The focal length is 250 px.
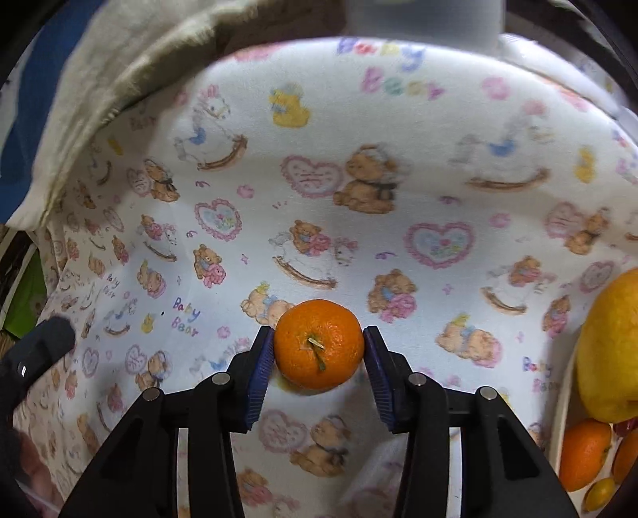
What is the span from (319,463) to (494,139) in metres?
0.169

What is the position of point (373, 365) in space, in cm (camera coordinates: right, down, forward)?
(2.2, 4.0, 9.3)

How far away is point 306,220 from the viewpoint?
0.128 m

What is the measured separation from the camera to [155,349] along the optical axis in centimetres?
15.1

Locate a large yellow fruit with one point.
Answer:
[610,351]

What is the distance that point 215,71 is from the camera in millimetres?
72

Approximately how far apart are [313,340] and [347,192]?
67mm

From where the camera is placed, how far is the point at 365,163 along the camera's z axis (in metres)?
0.092

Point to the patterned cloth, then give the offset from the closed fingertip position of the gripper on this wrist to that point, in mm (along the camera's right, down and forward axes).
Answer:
(399, 247), offset (41, -47, -6)

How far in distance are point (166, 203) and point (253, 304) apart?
0.315 ft

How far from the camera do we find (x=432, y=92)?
60 millimetres

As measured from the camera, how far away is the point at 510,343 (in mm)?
120

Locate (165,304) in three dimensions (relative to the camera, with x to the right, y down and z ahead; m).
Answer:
(-0.129, 0.030, 0.176)

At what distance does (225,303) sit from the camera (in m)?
0.168

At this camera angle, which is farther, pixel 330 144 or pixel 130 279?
pixel 130 279

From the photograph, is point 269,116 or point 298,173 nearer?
point 269,116

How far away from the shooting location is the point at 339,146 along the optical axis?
88 mm

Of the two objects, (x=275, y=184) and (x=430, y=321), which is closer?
(x=275, y=184)

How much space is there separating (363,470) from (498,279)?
0.130 metres

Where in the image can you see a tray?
(564, 414)
